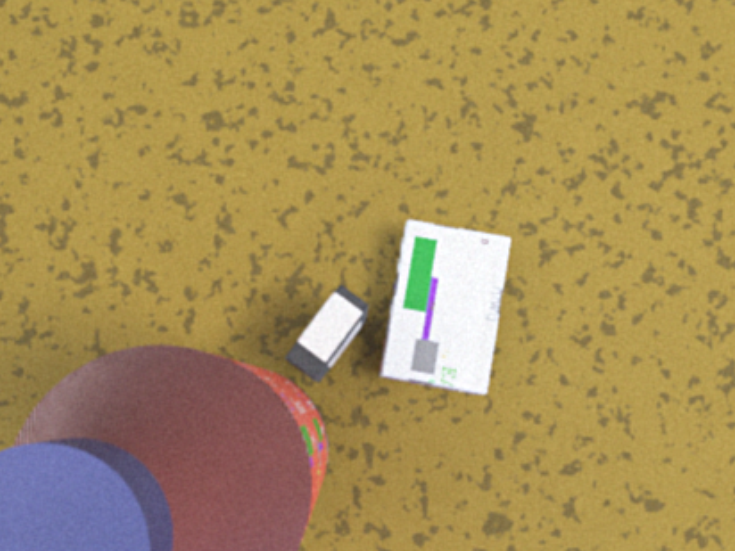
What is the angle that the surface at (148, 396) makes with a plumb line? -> 26 deg
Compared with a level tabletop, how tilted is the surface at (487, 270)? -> 0 deg
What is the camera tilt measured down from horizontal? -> 81 deg
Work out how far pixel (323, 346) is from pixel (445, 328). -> 5.5cm
